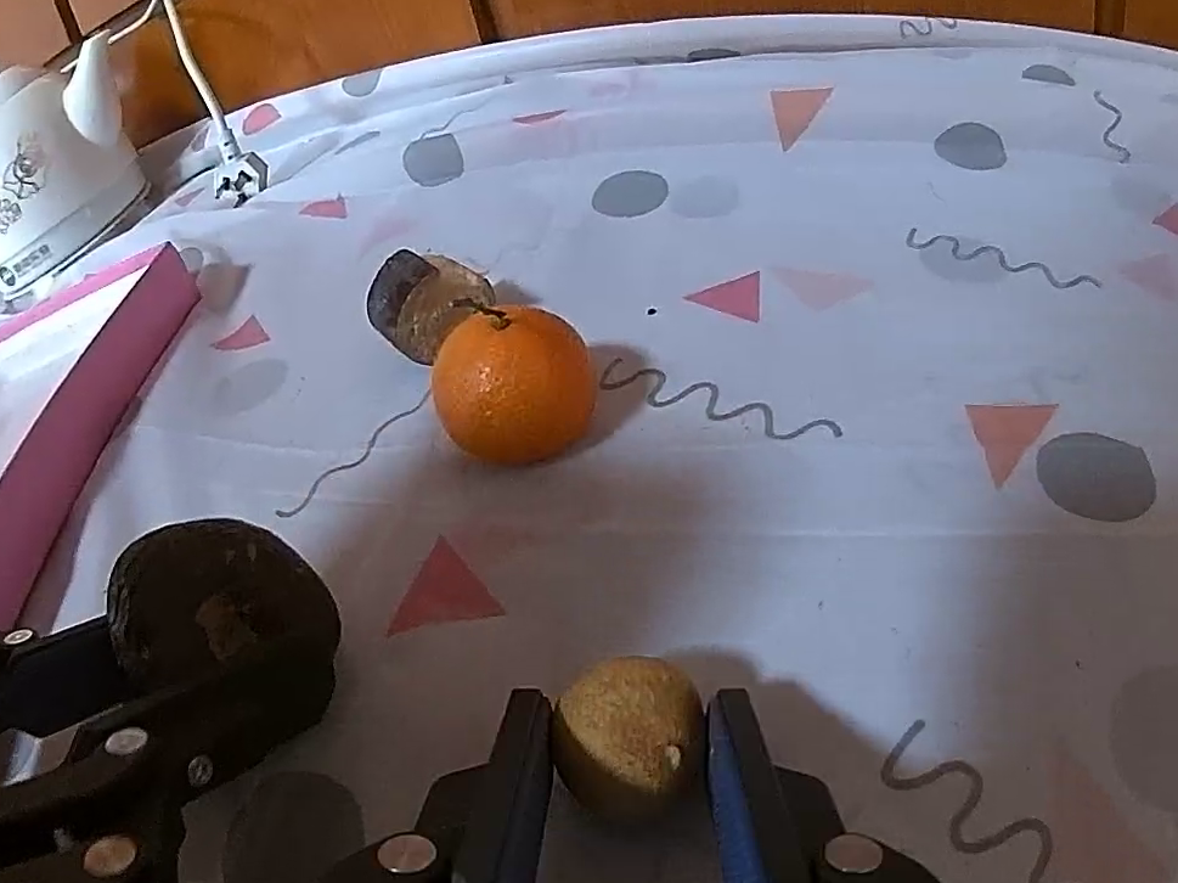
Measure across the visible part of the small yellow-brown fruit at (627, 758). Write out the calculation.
True size ≈ 2.7 cm
Endpoints: (627, 657), (627, 826)
Apparent size = 826 - 657 = 169 px
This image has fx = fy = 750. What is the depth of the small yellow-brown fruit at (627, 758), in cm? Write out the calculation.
Depth = focal length · true size / apparent size = 750 · 2.7 / 169 = 12.0 cm
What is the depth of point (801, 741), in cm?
12.5
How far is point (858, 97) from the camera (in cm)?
25.6
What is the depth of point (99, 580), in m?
0.177
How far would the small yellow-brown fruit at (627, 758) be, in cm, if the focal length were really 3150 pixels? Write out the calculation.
Depth = focal length · true size / apparent size = 3150 · 2.7 / 169 = 50.3 cm
